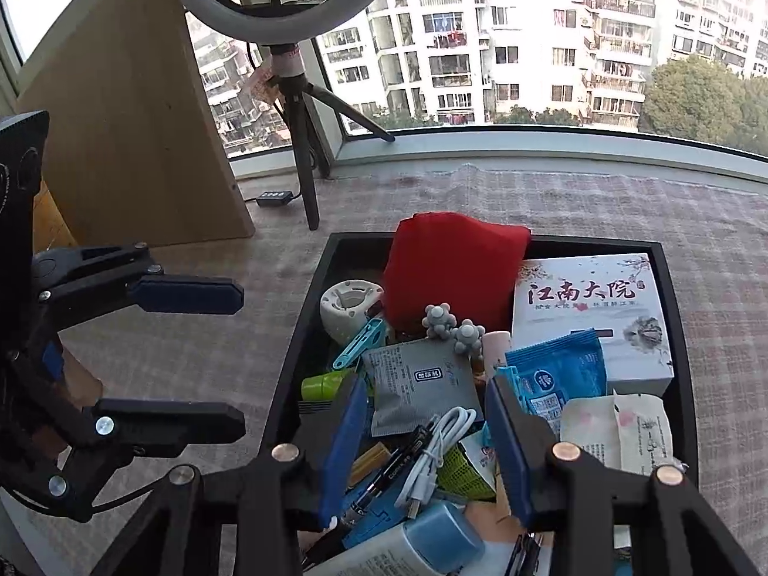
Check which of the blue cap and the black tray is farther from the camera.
Of the blue cap and the black tray, the one sitting further away is the black tray.
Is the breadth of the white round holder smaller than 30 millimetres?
No.
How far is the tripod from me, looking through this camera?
The picture puts the tripod at a depth of 336 millimetres.
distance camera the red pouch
In this image, the depth of the red pouch is roughly 276 millimetres.
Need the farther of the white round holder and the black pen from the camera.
Between the white round holder and the black pen, the more distant from the lens is the white round holder.
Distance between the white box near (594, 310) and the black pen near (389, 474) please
The white box and the black pen are 185 millimetres apart.
